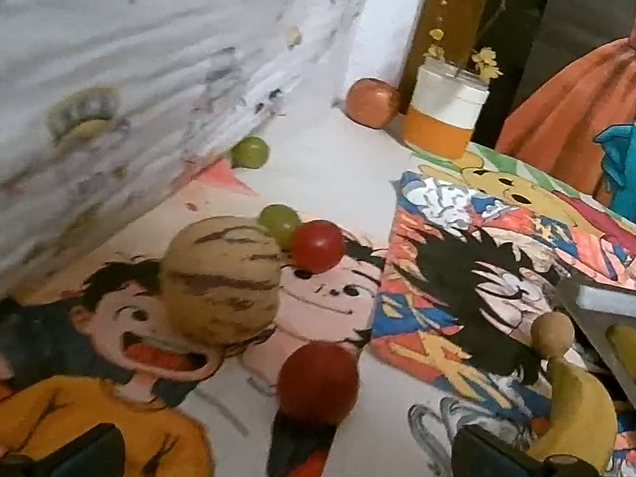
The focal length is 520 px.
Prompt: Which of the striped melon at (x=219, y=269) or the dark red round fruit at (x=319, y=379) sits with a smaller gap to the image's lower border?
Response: the dark red round fruit

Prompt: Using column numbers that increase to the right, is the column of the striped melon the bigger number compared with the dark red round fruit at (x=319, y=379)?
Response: no

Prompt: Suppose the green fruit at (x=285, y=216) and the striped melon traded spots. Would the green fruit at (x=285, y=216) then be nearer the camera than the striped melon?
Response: yes

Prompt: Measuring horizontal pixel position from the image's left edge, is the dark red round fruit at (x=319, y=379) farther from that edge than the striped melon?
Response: yes

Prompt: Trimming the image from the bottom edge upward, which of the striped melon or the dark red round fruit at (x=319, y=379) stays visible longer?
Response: the striped melon

